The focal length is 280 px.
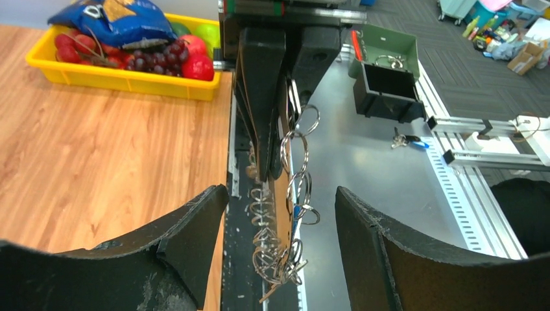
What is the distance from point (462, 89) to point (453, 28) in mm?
1137

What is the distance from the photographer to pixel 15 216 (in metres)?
0.43

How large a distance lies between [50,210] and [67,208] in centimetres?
2.4

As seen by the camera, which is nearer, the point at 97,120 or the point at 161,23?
the point at 97,120

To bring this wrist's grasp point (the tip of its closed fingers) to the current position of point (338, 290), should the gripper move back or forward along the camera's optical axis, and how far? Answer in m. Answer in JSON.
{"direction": "forward", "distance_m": 0.304}

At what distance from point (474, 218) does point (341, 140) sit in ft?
1.06

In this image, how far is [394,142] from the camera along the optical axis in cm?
67.1

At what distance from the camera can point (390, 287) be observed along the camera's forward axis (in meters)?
0.07

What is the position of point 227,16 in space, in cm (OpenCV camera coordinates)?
(-2.5, -6.8, 13.4)

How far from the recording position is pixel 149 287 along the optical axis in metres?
0.07

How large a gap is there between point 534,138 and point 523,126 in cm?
4.7

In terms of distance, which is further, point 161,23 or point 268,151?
point 161,23

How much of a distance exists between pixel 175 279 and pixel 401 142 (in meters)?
0.68

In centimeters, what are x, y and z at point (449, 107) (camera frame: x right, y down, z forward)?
(134.5, -40.5, 221.5)

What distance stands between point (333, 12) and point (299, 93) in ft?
0.16

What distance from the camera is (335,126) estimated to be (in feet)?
2.19

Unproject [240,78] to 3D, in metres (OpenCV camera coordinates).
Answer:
(-0.026, -0.054, 0.189)

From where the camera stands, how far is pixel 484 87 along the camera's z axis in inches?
98.23

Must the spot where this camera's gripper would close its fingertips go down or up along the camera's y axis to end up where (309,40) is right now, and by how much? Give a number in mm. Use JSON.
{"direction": "up", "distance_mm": 77}

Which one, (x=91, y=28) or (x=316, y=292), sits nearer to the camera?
(x=316, y=292)

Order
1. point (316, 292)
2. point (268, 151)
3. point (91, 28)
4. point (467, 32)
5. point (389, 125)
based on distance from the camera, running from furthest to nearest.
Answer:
point (467, 32)
point (389, 125)
point (91, 28)
point (316, 292)
point (268, 151)

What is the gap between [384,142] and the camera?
0.67m

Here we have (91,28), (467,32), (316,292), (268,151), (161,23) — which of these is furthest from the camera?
(467,32)

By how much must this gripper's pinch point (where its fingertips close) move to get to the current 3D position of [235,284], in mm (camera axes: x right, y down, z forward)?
(-68, 177, 282)

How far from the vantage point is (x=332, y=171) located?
58.8cm

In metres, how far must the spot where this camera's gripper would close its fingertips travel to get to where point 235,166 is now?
0.42

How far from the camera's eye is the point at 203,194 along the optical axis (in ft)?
0.40
